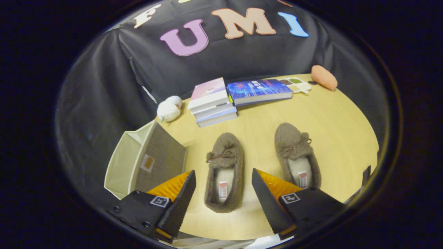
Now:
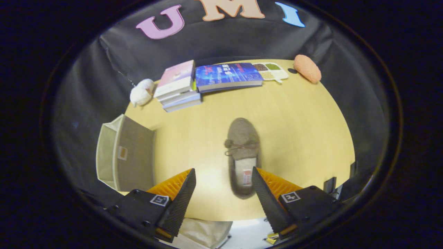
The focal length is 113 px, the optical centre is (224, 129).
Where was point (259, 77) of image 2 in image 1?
[288, 89]
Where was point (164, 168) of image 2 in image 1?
[196, 185]
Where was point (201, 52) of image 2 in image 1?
[226, 72]
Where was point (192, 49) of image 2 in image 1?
[217, 70]
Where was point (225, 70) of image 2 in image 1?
[256, 85]
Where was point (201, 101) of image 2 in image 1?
[237, 115]
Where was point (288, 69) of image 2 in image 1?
[309, 81]
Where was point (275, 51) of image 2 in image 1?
[292, 67]
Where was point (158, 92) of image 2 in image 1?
[192, 104]
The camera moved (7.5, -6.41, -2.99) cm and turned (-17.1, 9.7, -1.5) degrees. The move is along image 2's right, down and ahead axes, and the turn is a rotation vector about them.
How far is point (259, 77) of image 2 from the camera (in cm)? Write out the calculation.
Match in image 1: (288, 89)
Lens distortion: too large to triangulate
Depth ≈ 40.1 cm
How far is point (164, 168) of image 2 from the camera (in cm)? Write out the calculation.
Match in image 1: (196, 185)
Lens distortion: too large to triangulate
Depth ≈ 33.0 cm
